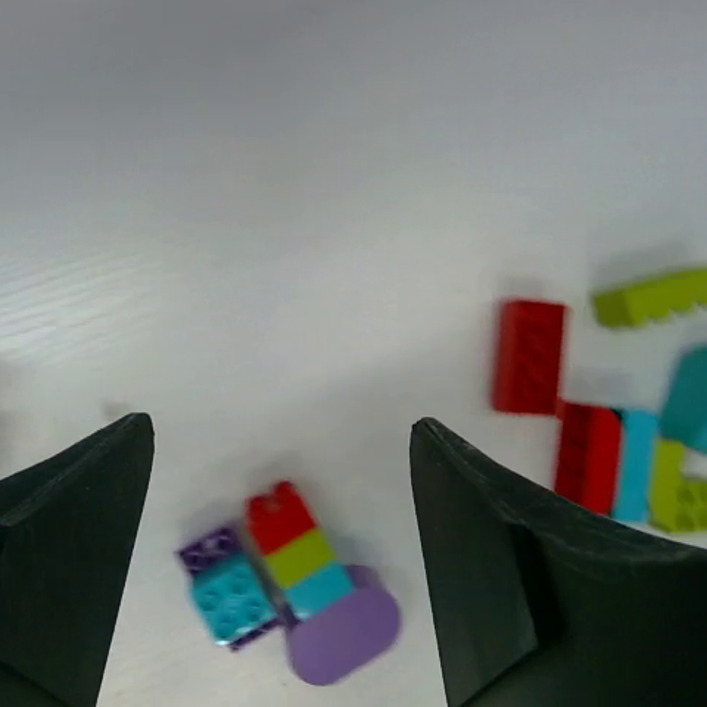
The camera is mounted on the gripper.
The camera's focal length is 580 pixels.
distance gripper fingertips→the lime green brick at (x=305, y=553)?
around 6.3 inches
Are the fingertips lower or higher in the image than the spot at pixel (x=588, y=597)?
higher
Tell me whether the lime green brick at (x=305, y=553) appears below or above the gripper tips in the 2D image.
below
